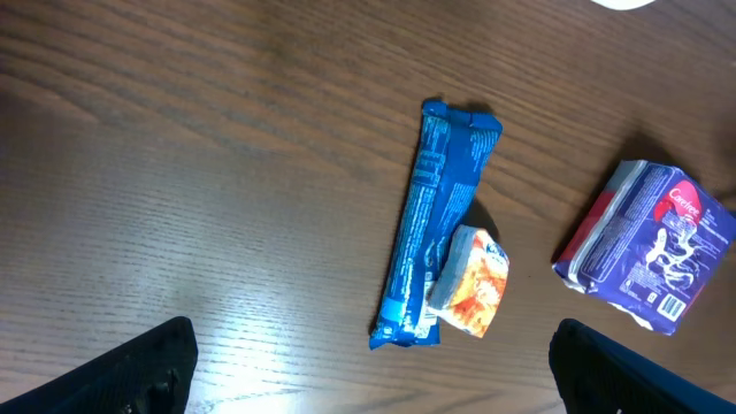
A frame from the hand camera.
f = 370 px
From the camera's point of view, which is nearer: the white label at (667,301) or the point at (98,374)?

The point at (98,374)

Find out if the point at (396,220) is farther than 60 cm from the camera

No

Checking: how far is the point at (24,389) from my camera right now?

25.1 cm

Checking: how far is the point at (317,368) from my camera right now?

30.9 cm

how far the point at (396,220) from the white label at (667,301)

25.6 cm

If I'm looking through this camera, how far away is the point at (483,92)?

29.3 cm

what's the real distance the point at (317,368) to the point at (98,374)

26.3 cm

